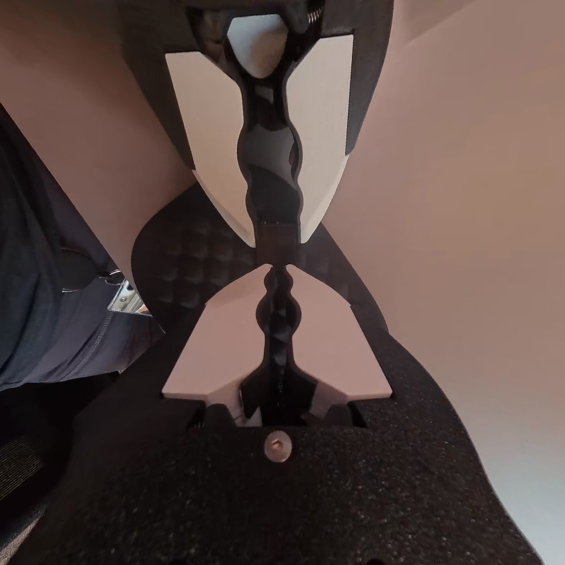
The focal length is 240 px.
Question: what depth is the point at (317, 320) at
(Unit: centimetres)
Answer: 8.9 cm.

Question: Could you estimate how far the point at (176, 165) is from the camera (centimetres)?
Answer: Its depth is about 16.3 cm.

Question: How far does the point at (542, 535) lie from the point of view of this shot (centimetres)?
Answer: The camera is 20.0 cm from the point at (542, 535).

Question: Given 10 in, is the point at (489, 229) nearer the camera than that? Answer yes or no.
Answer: Yes.

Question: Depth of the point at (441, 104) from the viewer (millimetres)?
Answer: Close to 170 mm.

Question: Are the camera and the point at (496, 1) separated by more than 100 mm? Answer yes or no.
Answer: Yes.

